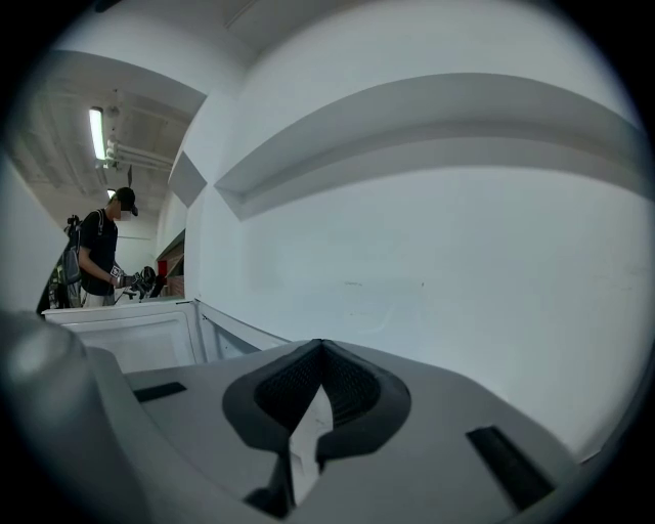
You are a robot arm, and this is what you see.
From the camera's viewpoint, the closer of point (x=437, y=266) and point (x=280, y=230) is point (x=437, y=266).
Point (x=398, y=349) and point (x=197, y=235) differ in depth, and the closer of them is point (x=398, y=349).
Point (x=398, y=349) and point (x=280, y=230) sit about 0.543 m from each other.
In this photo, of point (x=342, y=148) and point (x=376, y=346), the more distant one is point (x=342, y=148).
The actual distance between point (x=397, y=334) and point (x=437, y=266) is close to 0.191 m.
